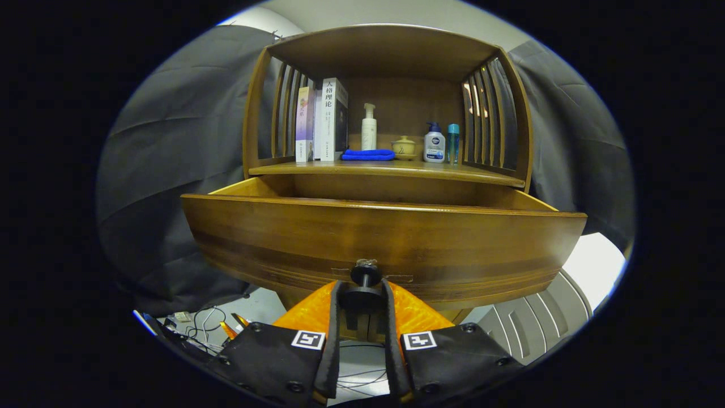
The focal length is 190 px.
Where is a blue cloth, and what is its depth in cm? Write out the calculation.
Pixel: (378, 154)
Opposite edges: (342, 154), (394, 154)
Size in the image = 394 − 342 = 52 px
Real size ≈ 13.2 cm
Depth = focal length × real size / size in the image = 190 × 13.2 / 52 = 48.2 cm
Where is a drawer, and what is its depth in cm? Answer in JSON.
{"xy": [467, 241], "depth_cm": 13.9}
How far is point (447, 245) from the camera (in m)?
0.142
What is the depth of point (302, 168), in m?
0.296
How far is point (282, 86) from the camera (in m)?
0.357
